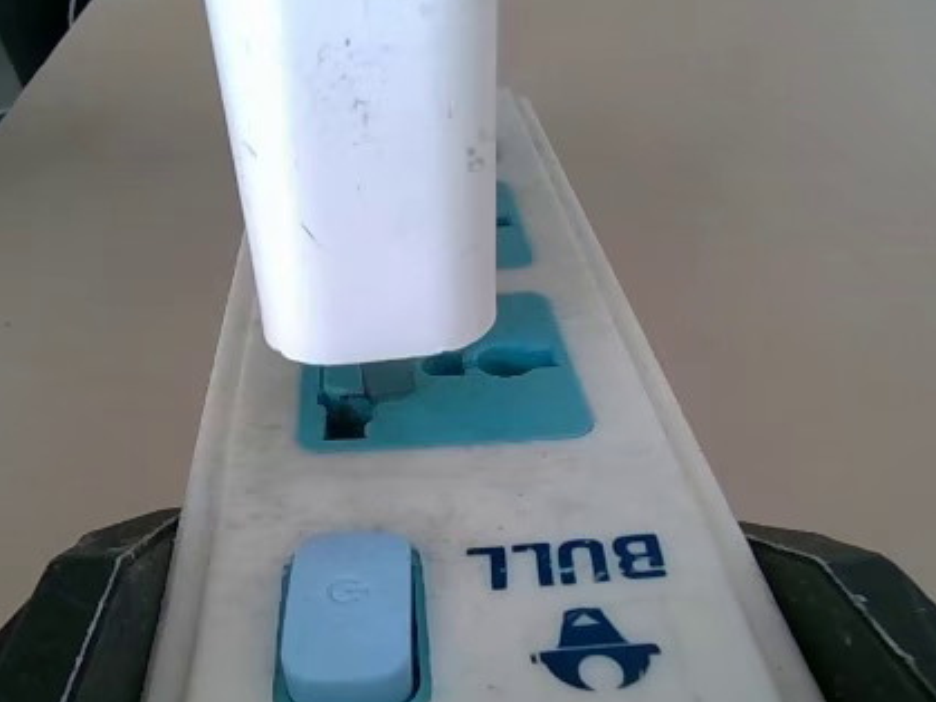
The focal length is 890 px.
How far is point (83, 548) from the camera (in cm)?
8.4
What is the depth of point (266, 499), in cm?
8.9
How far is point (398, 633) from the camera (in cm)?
7.2
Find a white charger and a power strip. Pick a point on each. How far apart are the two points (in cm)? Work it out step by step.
White charger: pixel (356, 135), depth ~ 7.2 cm
Power strip: pixel (479, 593), depth ~ 7.9 cm
Difference across the image ~ 4.0 cm
Depth difference = 7.9 - 7.2 = 0.7 cm
Total distance = sqrt(difference across the image**2 + depth difference**2) = sqrt(4.0**2 + 0.7**2) = 4.1 cm
